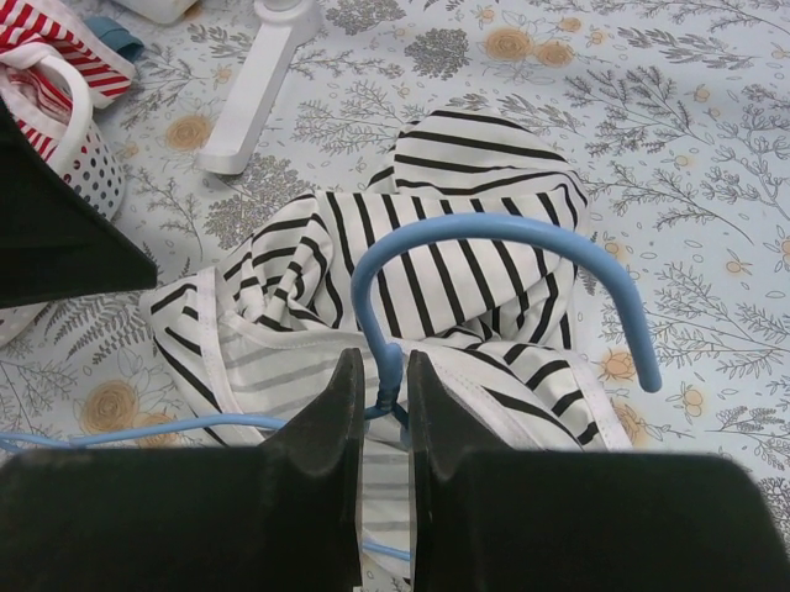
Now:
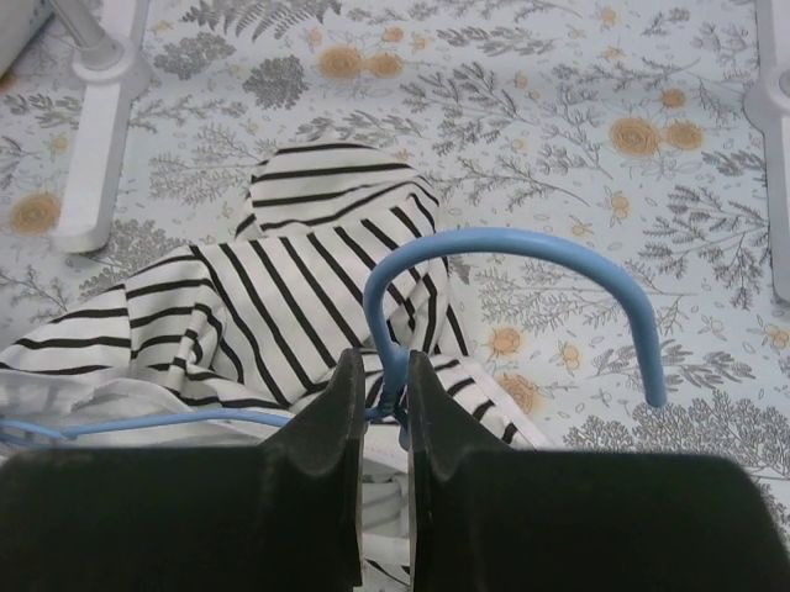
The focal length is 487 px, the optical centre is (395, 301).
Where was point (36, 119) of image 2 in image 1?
[210, 48]
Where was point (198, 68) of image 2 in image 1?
[365, 26]
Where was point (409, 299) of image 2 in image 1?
[526, 293]
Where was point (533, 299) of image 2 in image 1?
[663, 328]
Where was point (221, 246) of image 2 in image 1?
[354, 194]
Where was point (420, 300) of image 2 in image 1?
[537, 298]
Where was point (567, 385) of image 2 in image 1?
[681, 431]
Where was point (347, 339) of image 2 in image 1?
[453, 314]
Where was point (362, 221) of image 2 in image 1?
[503, 199]
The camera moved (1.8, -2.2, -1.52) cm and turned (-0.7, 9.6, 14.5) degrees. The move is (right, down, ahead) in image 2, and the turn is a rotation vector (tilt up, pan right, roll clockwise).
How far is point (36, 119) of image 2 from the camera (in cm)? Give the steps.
In image 1: (210, 48)
Lens distortion: small
Without the rotation = (210, 48) rotated by (0.7, -9.6, -14.5) degrees = (42, 87)
Disparity in y = 87 - 119 = -32 px
Pixels from centre = 87 - 301 = -214 px
Depth = (focal length * move down - pixels from centre * move ahead) / disparity = (487 * (-2.2) - (-214) * (-1.52)) / (-32) = (-1071.4 - 325.28) / (-32) = -1396.68 / (-32) = 43.6 cm
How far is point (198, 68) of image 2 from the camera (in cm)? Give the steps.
In image 1: (365, 26)
Lens distortion: small
Without the rotation = (365, 26) rotated by (0.7, -9.6, -14.5) degrees = (209, 35)
Disparity in y = 35 - 68 = -33 px
Pixels from centre = 35 - 301 = -266 px
Depth = (focal length * move down - pixels from centre * move ahead) / disparity = (487 * (-2.2) - (-266) * (-1.52)) / (-33) = (-1071.4 - 404.32) / (-33) = -1475.72 / (-33) = 44.7 cm
